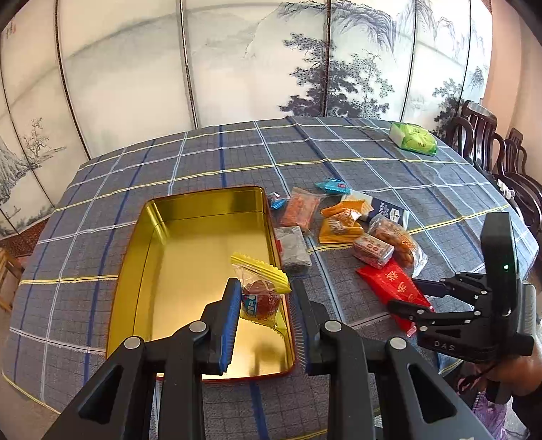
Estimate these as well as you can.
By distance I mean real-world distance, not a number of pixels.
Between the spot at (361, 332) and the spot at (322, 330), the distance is 17 cm.
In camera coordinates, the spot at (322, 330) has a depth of 7 cm.
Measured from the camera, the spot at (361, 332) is 20 cm away.
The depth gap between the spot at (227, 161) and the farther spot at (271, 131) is 12 cm.
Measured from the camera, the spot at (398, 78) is 74 cm away.
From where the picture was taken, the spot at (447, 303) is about 21 cm away.
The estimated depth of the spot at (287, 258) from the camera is 24 cm.
